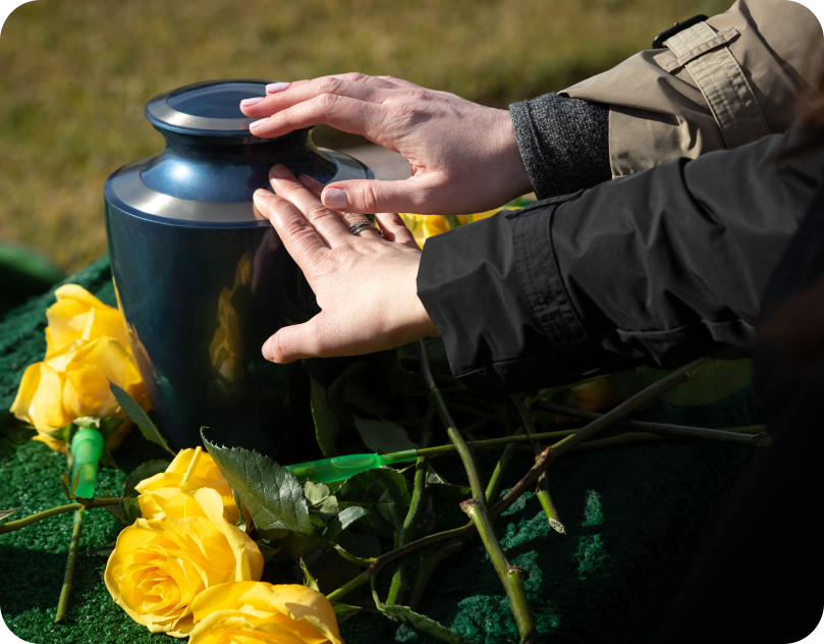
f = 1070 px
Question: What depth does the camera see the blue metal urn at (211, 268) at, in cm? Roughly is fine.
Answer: 66 cm

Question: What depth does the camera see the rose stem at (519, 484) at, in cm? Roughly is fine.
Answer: 68 cm

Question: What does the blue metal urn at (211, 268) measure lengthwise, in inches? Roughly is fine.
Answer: 9 in

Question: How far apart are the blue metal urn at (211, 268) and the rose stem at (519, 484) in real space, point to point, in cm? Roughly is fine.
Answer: 24 cm

